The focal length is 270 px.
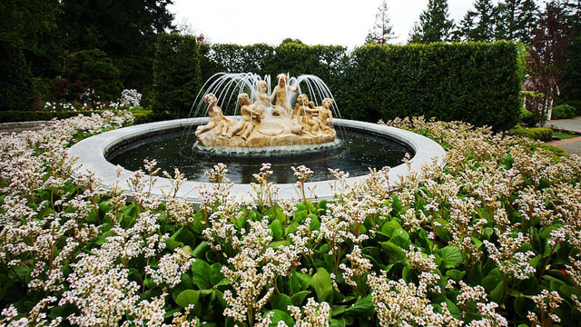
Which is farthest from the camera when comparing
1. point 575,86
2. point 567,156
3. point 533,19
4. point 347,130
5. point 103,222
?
point 533,19

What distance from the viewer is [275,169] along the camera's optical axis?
235 inches

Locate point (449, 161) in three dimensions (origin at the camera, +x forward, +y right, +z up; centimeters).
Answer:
(468, 272, 4)

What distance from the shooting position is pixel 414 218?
269cm

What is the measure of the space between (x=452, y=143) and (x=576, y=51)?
38.3 m

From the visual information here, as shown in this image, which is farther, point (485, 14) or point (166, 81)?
point (485, 14)

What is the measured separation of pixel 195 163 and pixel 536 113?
20.6 metres

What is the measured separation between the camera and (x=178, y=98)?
14.3 metres

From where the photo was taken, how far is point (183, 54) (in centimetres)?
1412

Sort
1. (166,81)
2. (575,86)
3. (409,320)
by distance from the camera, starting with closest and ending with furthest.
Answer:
(409,320) < (166,81) < (575,86)

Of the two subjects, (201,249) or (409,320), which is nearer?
(409,320)

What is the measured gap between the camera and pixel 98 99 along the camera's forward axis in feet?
65.6

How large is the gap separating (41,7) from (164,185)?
1855 cm

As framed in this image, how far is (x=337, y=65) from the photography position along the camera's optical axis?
49.3 ft

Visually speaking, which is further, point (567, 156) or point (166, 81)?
point (166, 81)

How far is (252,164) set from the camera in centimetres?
629

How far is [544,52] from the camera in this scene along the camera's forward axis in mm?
17125

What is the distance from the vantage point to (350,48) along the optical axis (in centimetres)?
1491

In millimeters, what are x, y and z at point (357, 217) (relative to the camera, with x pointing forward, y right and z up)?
(2500, 609, -493)

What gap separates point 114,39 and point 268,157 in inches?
1199

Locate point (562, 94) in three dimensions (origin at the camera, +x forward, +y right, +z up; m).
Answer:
(29.38, 29.16, 7.45)

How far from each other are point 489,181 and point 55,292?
4.42m

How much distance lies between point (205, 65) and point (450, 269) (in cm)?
1586
